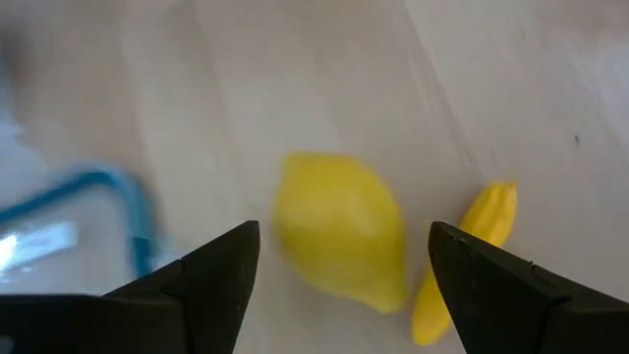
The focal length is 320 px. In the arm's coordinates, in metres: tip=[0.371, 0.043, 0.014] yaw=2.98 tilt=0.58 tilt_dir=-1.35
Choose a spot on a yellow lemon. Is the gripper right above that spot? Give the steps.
Yellow lemon: at (339, 241)
Where the gripper would land: (351, 235)
Gap right in the image ≈ -0.005 m
Gap up in the image ≈ -0.002 m
Image right, in the arm's axes = (cos(yaw), sin(yaw)) = (cos(2.98), sin(2.98)) = (-0.987, 0.161)
Image up, in the arm's axes = (-sin(yaw), cos(yaw)) = (-0.161, -0.987)
Move = gap right * image right + gap up * image up = -0.005 * (-0.987, 0.161) + (-0.002) * (-0.161, -0.987) = (0.005, 0.001) m
New position = tip + move = (0.371, 0.043) + (0.005, 0.001) = (0.376, 0.044) m
Length of the move = sqrt(0.005^2 + 0.001^2) = 0.005 m
Lined up (within 0.02 m)? 0.005 < 0.02, so yes
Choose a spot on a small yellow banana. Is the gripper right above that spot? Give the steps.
Small yellow banana: at (493, 213)
Where the gripper would land: (351, 235)
Gap right in the image ≈ 0.049 m
Gap up in the image ≈ 0.007 m
Image right, in the arm's axes = (cos(yaw), sin(yaw)) = (cos(2.98), sin(2.98)) = (-0.987, 0.161)
Image up, in the arm's axes = (-sin(yaw), cos(yaw)) = (-0.161, -0.987)
Move = gap right * image right + gap up * image up = 0.049 * (-0.987, 0.161) + 0.007 * (-0.161, -0.987) = (-0.049, 0.001) m
New position = tip + move = (0.371, 0.043) + (-0.049, 0.001) = (0.322, 0.044) m
Length of the move = sqrt((-0.049)^2 + 0.001^2) = 0.049 m
Lined up (within 0.02 m)? 0.049 >= 0.02, so no
